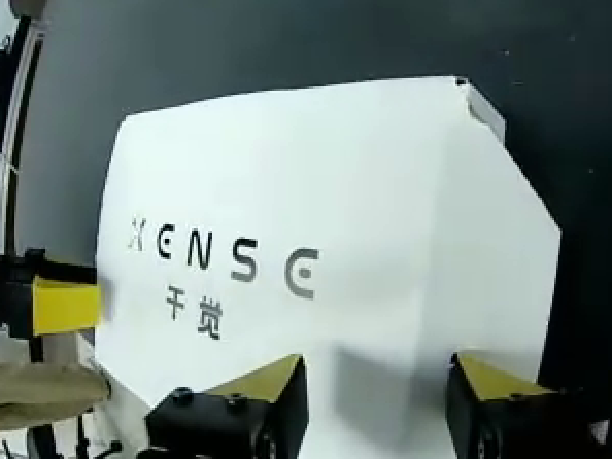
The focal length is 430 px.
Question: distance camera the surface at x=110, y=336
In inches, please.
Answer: About 8.6 inches from the camera.

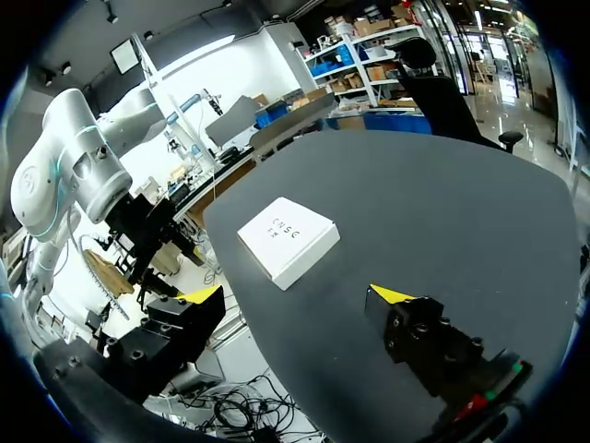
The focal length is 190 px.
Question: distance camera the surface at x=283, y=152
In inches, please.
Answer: About 34.9 inches from the camera.

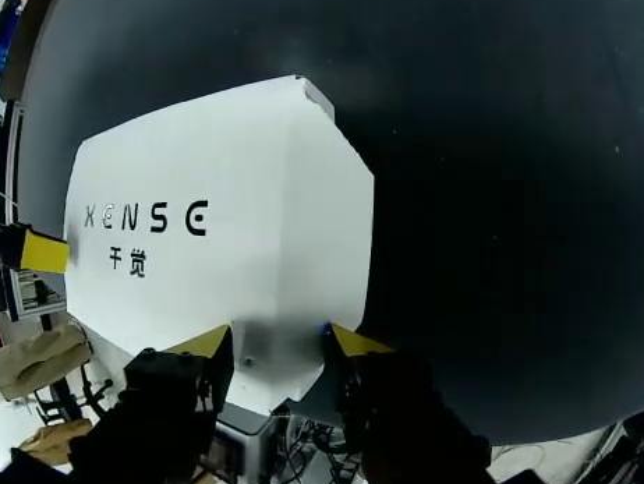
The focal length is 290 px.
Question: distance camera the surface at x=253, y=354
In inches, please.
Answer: About 4.2 inches from the camera.

